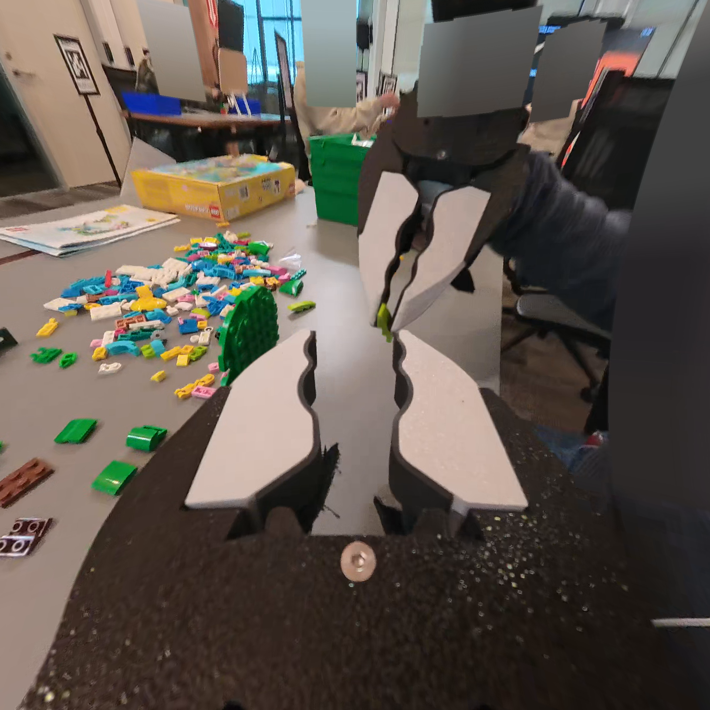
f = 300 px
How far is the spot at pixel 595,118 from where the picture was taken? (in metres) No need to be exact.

Its depth is about 0.83 m.

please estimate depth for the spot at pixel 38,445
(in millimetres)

The depth is 188 mm.

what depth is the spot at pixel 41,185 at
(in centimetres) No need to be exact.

Roughly 301 cm from the viewpoint.

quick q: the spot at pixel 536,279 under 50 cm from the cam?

yes

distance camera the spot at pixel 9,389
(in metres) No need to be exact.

That's 0.22 m.

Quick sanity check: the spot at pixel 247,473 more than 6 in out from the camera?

no

